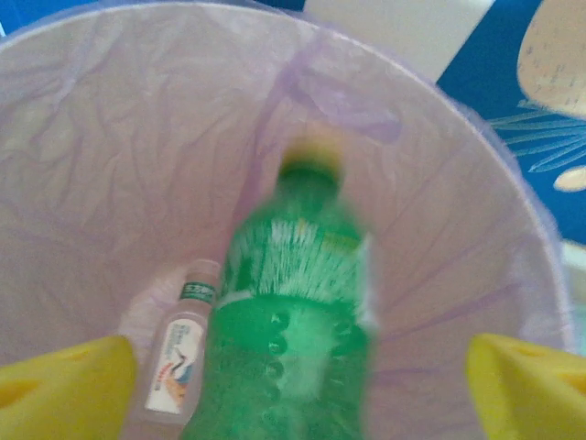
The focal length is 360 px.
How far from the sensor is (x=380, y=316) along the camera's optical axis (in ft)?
0.920

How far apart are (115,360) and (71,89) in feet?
0.492

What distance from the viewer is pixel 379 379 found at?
10.08 inches

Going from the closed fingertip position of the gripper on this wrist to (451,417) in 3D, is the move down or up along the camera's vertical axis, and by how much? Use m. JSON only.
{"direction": "down", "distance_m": 0.066}

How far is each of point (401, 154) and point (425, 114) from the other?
3.1 cm

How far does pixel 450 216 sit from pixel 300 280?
0.136 meters

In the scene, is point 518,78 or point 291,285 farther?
point 518,78

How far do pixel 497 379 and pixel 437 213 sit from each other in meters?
0.160

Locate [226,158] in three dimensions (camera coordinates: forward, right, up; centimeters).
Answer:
(29.3, -5.4, 5.0)

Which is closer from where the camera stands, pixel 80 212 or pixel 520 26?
pixel 80 212

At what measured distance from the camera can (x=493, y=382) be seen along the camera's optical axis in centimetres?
8.2

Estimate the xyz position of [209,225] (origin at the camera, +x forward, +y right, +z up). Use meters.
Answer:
(0.359, -0.084, -0.006)

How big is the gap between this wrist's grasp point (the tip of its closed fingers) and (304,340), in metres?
0.022

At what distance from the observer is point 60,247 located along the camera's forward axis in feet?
0.746

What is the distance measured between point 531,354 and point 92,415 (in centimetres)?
9.6

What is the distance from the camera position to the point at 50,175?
0.623 feet

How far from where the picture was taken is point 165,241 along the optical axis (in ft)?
1.115

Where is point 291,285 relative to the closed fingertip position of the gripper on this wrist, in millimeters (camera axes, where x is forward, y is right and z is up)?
(29, -2, 13)

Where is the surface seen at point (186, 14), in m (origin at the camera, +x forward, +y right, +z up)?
(0.193, -0.058, 0.111)

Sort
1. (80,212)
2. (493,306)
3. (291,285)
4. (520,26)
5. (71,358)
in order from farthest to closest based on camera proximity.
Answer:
(520,26), (80,212), (493,306), (291,285), (71,358)

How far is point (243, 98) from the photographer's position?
247 mm

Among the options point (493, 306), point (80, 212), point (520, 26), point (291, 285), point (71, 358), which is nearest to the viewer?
point (71, 358)

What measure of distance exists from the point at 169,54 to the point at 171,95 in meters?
0.028

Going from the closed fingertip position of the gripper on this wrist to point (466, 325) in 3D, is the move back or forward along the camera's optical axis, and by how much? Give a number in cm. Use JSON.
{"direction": "forward", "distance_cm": 10.2}

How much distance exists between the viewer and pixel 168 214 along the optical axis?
31.6 cm

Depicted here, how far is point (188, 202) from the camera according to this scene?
0.320 meters

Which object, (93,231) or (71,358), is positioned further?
(93,231)
